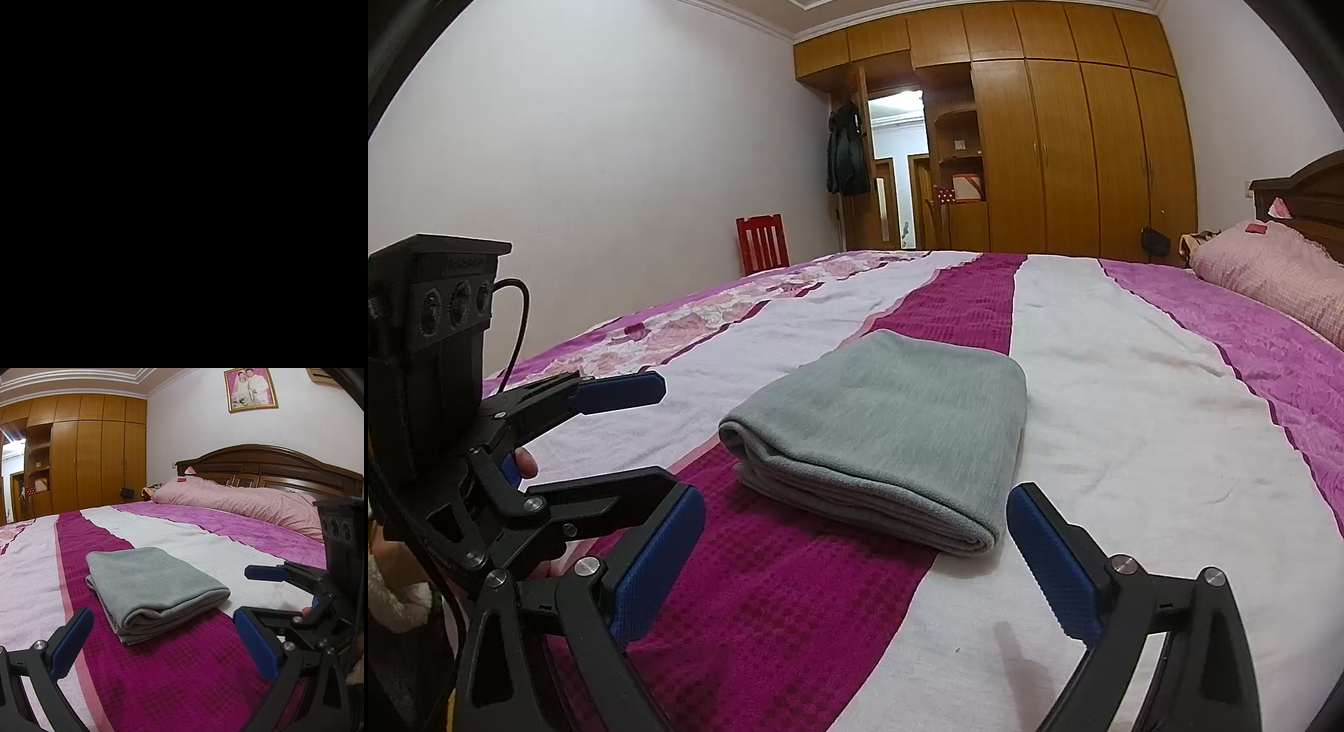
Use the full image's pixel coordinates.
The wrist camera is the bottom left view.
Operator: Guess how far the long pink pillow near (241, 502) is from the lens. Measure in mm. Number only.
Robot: 952
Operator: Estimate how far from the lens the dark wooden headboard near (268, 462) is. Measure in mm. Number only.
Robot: 1241
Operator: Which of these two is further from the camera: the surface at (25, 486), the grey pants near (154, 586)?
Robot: surface at (25, 486)
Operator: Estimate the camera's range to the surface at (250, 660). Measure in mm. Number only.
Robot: 136
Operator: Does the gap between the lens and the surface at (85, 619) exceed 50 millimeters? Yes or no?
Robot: yes
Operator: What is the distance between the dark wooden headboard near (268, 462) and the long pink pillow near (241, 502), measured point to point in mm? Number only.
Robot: 709
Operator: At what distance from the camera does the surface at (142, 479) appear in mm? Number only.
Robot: 2842
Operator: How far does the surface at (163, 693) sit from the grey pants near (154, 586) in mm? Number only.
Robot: 128
